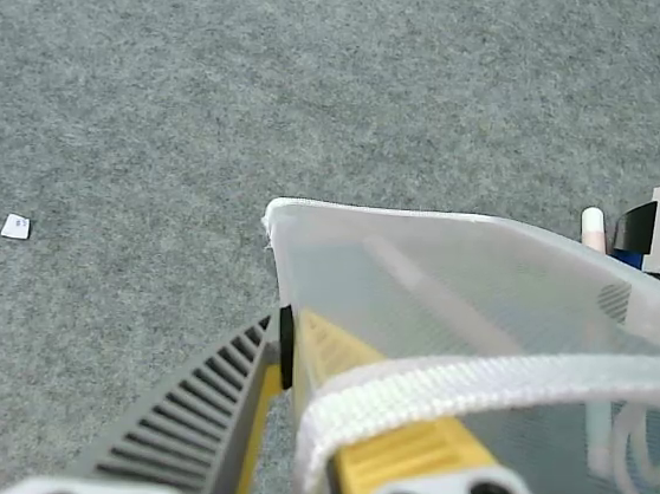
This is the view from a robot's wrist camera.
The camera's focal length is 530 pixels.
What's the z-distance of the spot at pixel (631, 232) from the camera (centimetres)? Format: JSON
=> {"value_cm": 24.7}
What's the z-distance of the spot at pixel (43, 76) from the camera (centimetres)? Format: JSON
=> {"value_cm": 31.7}
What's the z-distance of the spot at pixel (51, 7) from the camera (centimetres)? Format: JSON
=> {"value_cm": 33.2}
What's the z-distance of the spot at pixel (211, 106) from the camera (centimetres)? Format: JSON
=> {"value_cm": 31.3}
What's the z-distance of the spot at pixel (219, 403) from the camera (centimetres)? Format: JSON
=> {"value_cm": 9.8}
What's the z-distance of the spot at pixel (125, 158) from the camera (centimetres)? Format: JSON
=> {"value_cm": 30.3}
